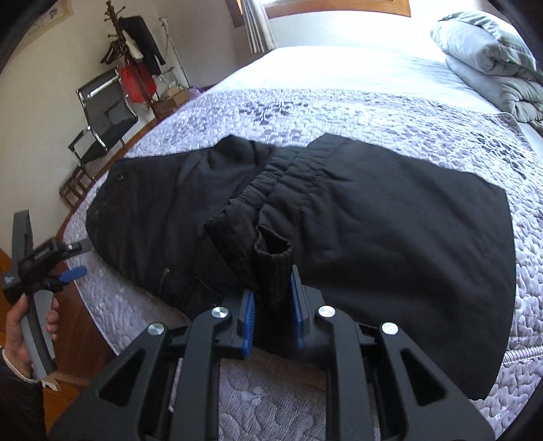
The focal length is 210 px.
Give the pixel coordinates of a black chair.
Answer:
(105, 119)

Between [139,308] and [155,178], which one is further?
[155,178]

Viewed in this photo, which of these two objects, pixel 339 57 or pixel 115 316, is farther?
pixel 339 57

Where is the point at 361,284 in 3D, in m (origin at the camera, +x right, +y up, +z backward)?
(0.059, -0.041, -0.127)

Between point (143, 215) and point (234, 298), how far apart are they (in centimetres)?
21.6

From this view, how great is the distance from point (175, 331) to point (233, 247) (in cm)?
4.8

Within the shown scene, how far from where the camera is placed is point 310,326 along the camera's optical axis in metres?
0.07

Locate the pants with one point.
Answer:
[373,231]

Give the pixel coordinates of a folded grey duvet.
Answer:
(492, 58)

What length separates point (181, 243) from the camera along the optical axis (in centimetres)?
19.0

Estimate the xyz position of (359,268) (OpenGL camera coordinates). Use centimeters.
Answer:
(5.7, -3.0, -12.9)

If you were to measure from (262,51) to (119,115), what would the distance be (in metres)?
1.31

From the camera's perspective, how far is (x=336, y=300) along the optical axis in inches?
5.15

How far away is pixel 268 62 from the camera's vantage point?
34.57 inches

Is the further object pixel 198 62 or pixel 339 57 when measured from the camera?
pixel 198 62

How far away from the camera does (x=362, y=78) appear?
21.42 inches

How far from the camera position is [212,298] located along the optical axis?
0.512 ft

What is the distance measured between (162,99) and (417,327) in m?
2.26

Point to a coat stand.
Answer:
(116, 25)

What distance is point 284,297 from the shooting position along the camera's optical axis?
0.333 ft

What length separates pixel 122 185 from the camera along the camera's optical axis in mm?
280
